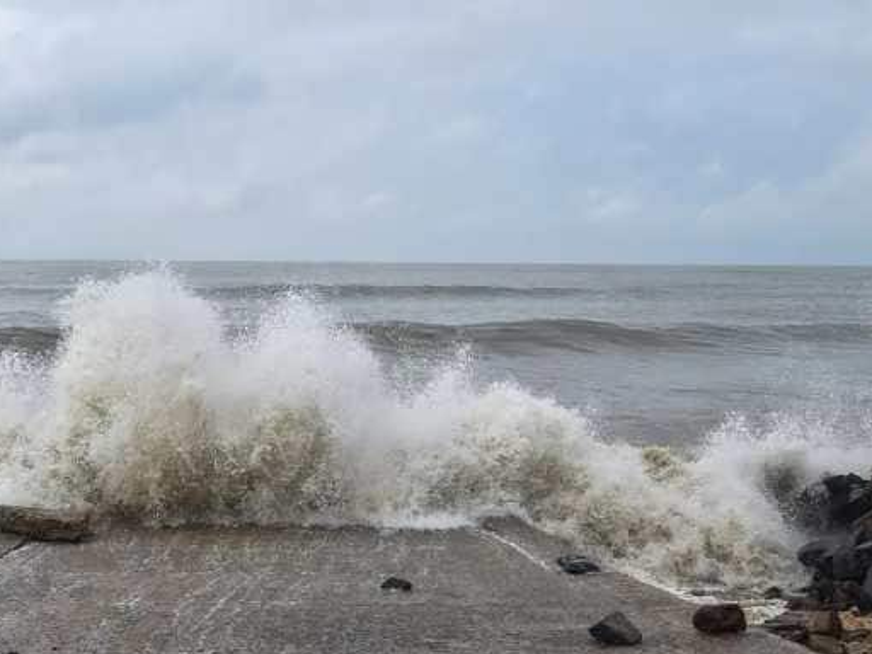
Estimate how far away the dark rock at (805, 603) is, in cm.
512.1
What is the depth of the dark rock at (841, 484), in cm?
760.9
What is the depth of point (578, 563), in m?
5.52
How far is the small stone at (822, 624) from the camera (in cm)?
437.5
